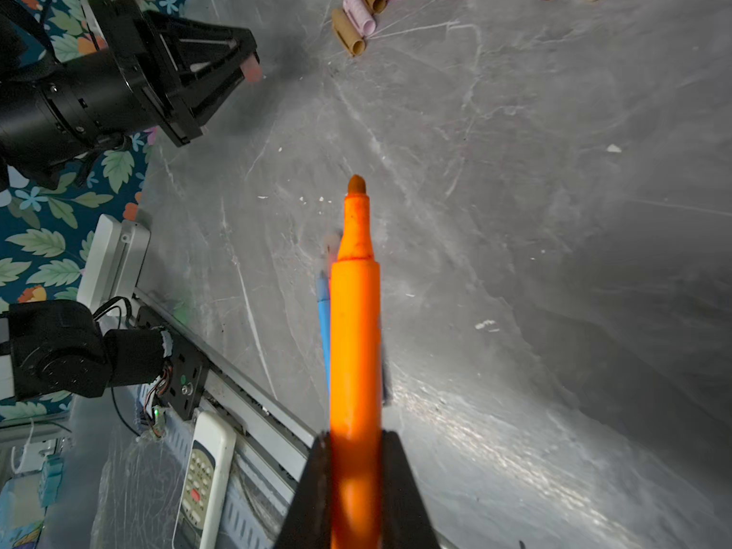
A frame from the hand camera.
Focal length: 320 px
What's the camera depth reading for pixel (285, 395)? That's 29.3 cm.
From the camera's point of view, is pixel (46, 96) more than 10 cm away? Yes.
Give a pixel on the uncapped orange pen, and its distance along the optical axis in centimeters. (354, 312), 9.2 cm
